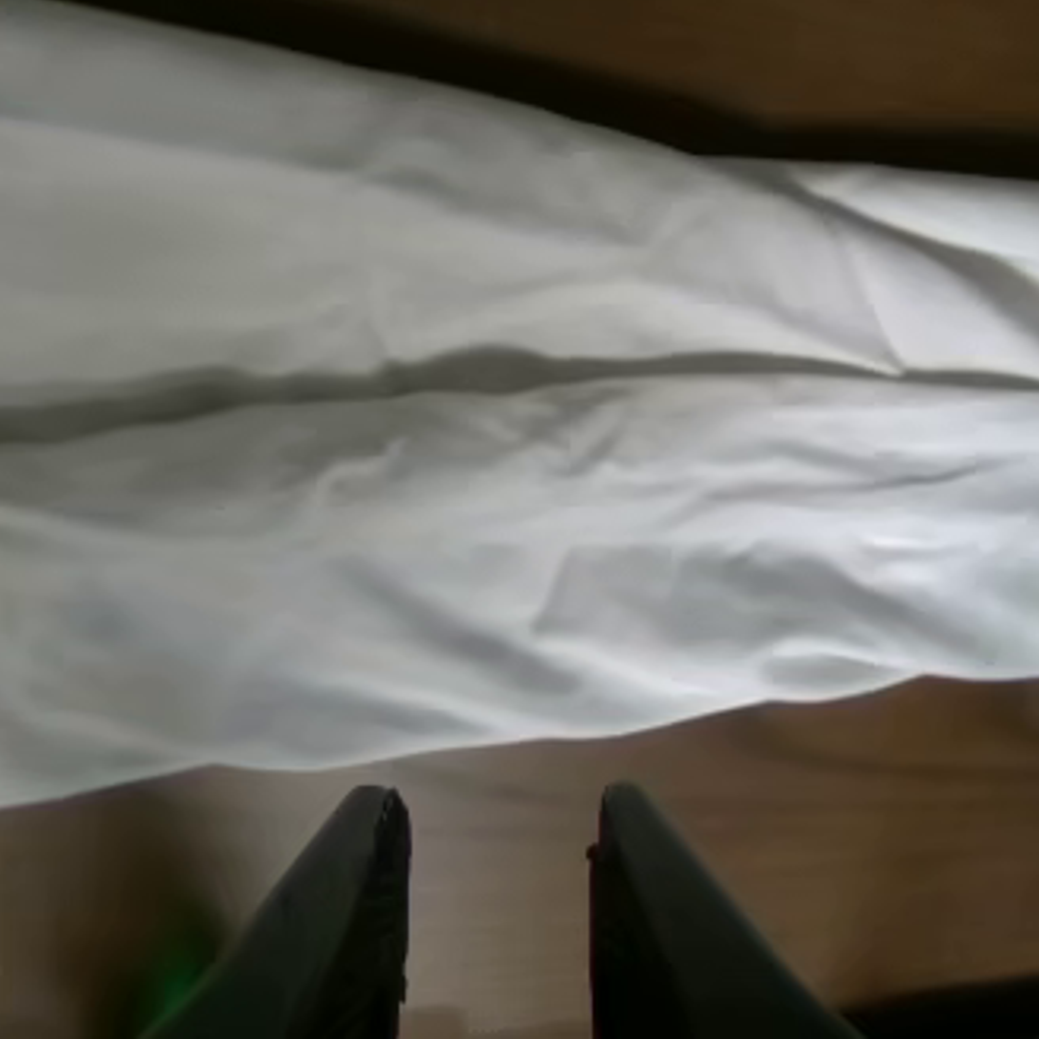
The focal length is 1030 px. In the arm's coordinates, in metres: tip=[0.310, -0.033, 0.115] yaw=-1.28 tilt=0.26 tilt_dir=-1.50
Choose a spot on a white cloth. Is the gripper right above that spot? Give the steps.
White cloth: at (676, 438)
Where the gripper would land: (322, 364)
Gap right in the image ≈ 0.069 m
Gap up in the image ≈ -0.020 m
Image right, in the arm's axes = (cos(yaw), sin(yaw)) = (cos(-1.28), sin(-1.28)) = (0.287, -0.958)
Image up, in the arm's axes = (-sin(yaw), cos(yaw)) = (0.958, 0.287)
Move = gap right × image right + gap up × image up = 0.069 × (0.287, -0.958) + (-0.020) × (0.958, 0.287) = (0.001, -0.072) m
New position = tip + move = (0.310, -0.033) + (0.001, -0.072) = (0.311, -0.105) m
Distance to move = √(0.001² + (-0.072)²) = 0.072 m
Lined up (within 0.02 m)? 0.072 ≥ 0.02, so no
